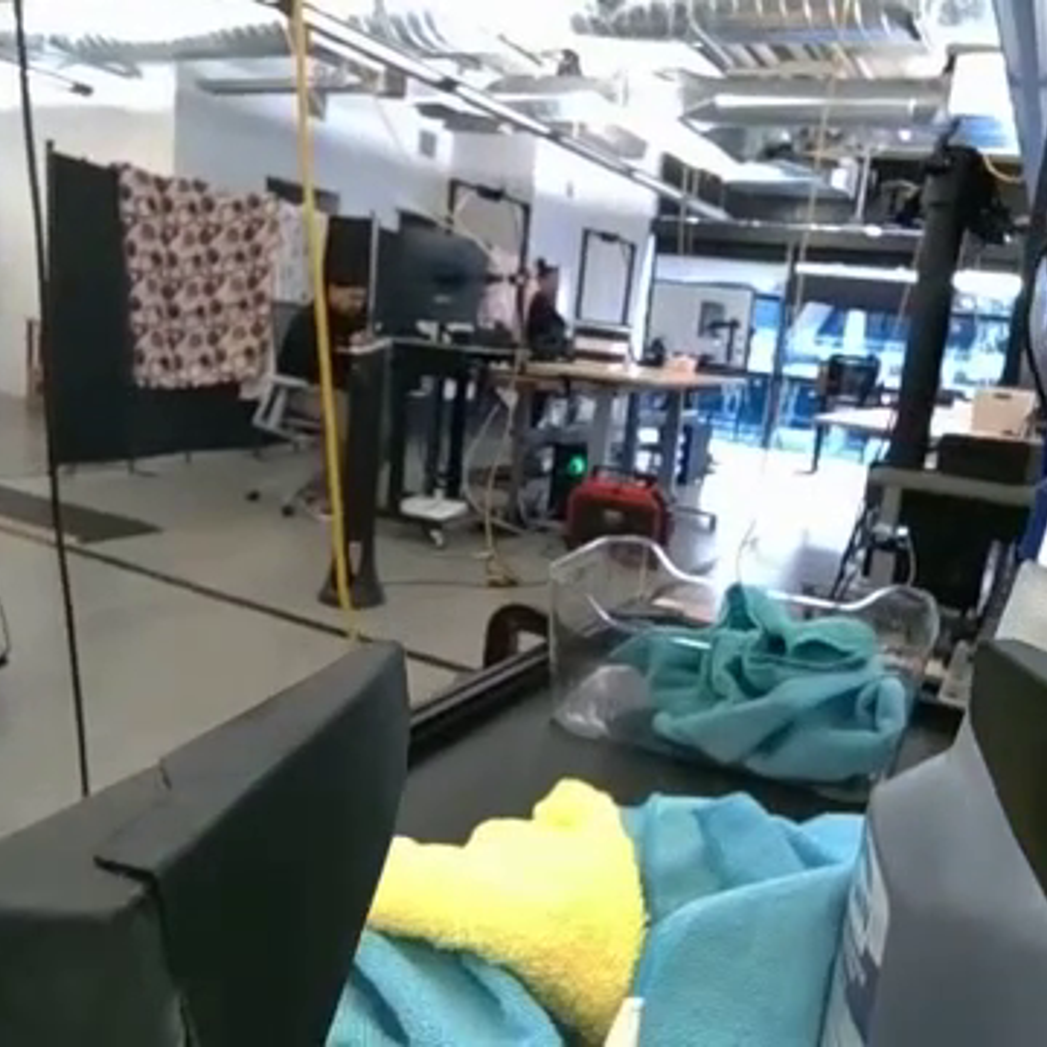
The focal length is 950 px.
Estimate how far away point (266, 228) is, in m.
5.228
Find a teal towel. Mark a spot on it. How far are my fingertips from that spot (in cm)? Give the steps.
Where the fingertips would meet: pixel (688, 698), depth ≈ 11.0 cm
Teal towel: pixel (777, 696), depth ≈ 60.9 cm
Ahead = object depth - fingertip depth = 60.9 - 11.0 = 49.9 cm
Right of the fingertips ≈ 10.4 cm
Down from the fingertips ≈ 8.6 cm
Distance = sqrt(ahead^2 + right^2 + down^2) = sqrt(49.9^2 + 10.4^2 + 8.6^2) = 51.7 cm
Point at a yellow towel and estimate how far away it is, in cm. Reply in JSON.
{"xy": [524, 900], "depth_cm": 33.0}
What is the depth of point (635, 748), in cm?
66.9
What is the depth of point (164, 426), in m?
4.844
